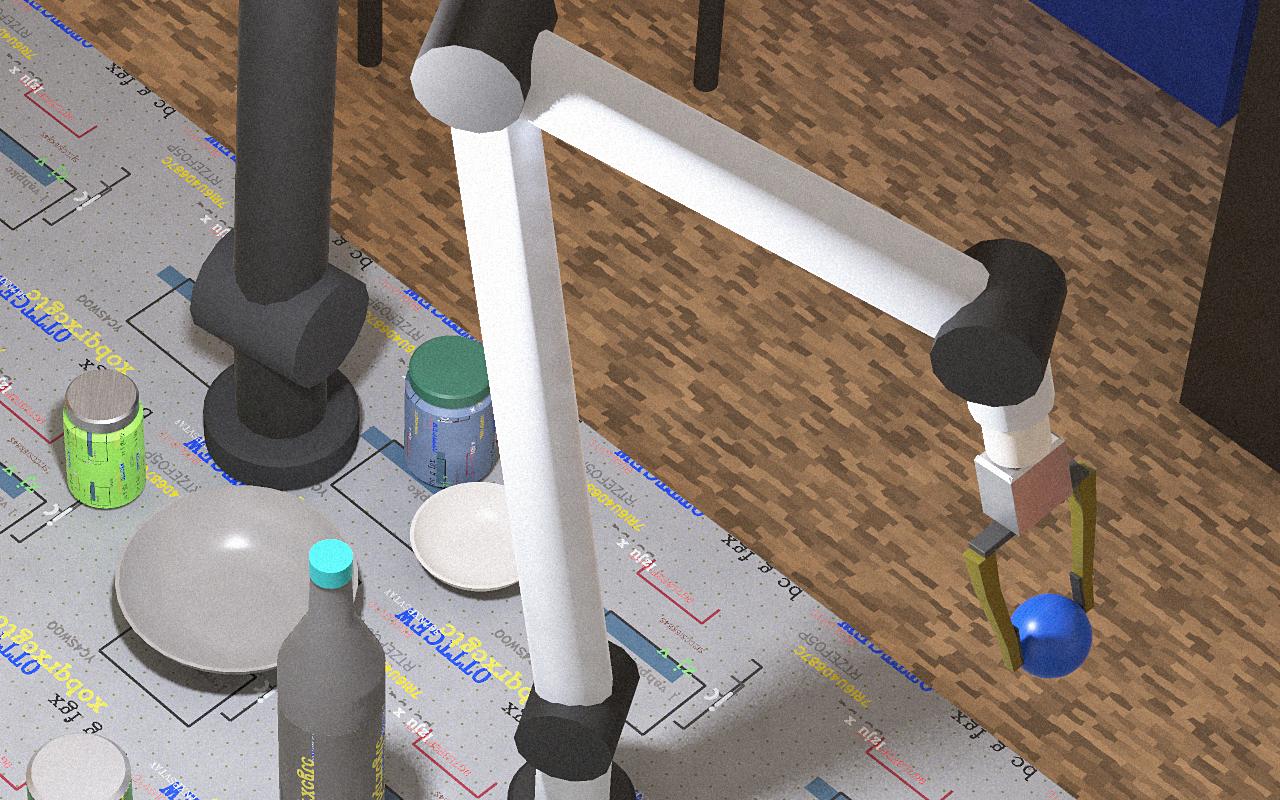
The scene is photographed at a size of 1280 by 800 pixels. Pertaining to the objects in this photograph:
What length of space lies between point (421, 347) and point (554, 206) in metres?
1.536

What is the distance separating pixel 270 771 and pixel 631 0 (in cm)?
204.5

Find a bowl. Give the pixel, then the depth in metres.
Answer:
(222,575), 3.500 metres

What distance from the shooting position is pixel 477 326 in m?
4.925

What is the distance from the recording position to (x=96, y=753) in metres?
3.249

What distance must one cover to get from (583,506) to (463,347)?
46.2cm

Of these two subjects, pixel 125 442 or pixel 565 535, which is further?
pixel 125 442

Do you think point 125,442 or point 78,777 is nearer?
point 78,777

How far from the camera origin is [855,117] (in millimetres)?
5165

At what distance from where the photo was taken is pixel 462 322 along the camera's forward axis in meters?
4.928

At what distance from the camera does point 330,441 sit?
3.554 meters

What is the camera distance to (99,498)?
11.575ft

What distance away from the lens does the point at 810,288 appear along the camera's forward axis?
196.29 inches

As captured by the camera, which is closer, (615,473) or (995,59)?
(615,473)

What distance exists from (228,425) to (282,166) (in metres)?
0.295

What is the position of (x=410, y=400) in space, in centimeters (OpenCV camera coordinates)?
(-17.6, 0.0, 351.8)

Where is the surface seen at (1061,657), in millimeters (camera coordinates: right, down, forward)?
(279, 171, 3047)

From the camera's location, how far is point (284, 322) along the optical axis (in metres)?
3.438
